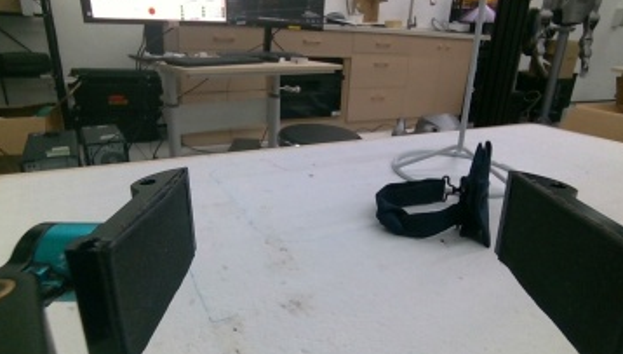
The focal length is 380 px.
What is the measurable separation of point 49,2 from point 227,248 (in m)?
2.869

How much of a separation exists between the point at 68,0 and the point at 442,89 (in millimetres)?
3050

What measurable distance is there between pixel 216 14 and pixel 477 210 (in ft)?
5.641

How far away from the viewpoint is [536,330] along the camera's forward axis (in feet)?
0.636

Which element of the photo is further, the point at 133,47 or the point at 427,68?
the point at 427,68

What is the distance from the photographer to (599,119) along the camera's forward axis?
1.595m

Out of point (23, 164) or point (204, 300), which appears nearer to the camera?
point (204, 300)

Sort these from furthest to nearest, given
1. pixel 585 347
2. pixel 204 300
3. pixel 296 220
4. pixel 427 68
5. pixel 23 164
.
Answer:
pixel 427 68, pixel 23 164, pixel 296 220, pixel 204 300, pixel 585 347

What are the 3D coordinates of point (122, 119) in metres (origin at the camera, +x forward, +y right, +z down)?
(2.458, -1.242, -0.378)

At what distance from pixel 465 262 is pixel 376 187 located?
131mm

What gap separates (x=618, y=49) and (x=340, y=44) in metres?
3.951

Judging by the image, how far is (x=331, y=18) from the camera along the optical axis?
9.641 ft

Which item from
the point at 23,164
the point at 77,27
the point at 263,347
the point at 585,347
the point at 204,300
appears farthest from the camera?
the point at 77,27

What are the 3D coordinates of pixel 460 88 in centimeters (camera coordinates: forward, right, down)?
(359.8, 141.9, -84.8)

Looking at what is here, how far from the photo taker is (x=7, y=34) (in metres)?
2.440

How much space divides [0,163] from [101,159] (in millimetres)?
978

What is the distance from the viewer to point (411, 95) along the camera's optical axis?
10.912ft

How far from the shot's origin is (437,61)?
3.348 meters

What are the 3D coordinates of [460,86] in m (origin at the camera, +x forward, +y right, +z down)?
(3.586, 1.415, -0.862)

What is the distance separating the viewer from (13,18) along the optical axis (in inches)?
95.45

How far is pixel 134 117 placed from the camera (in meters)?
2.498

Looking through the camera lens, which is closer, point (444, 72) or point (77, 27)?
point (77, 27)

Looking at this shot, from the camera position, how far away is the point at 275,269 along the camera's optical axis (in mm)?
232
